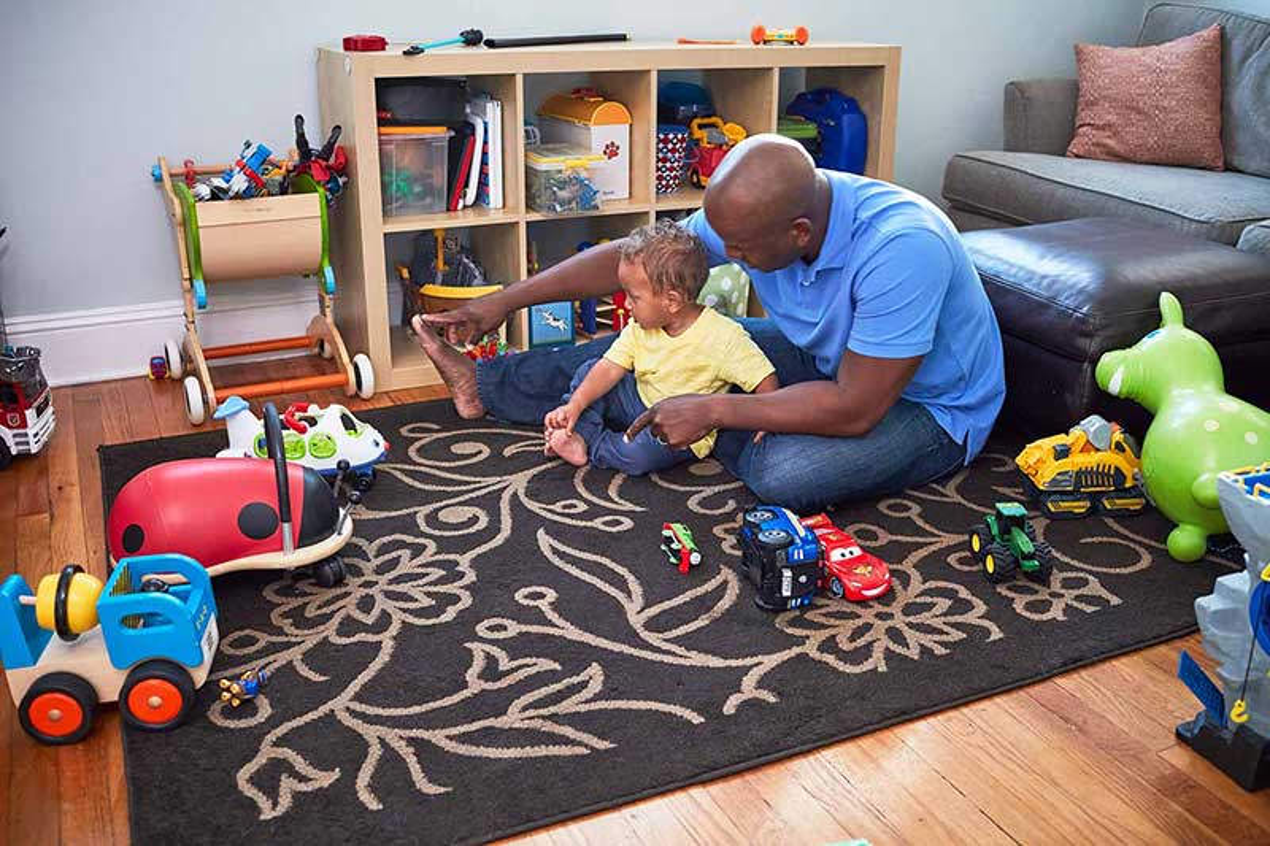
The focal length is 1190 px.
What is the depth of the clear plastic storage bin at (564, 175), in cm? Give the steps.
Edges: (525, 173), (601, 173)
Real size ≈ 19.8 cm
Size in the image = 601 − 525 = 76 px
Distance = focal length × real size / size in the image = 1190 × 19.8 / 76 = 310.0 cm
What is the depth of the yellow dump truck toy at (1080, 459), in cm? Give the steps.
Edges: (1014, 462), (1139, 462)
Real size ≈ 24.5 cm
Size in the image = 1139 − 1014 = 125 px
Distance = focal length × real size / size in the image = 1190 × 24.5 / 125 = 233.2 cm
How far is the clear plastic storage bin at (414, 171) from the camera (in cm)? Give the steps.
Edges: (415, 126), (415, 215)
Real size ≈ 22.7 cm
Size in the image = 215 − 126 = 89 px
Distance = focal length × real size / size in the image = 1190 × 22.7 / 89 = 303.5 cm
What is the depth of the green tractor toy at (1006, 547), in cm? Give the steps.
Edges: (969, 549), (1051, 550)
Real size ≈ 14.3 cm
Size in the image = √((1051 − 969)² + (550 − 549)²) = 82 px
Distance = focal length × real size / size in the image = 1190 × 14.3 / 82 = 207.5 cm
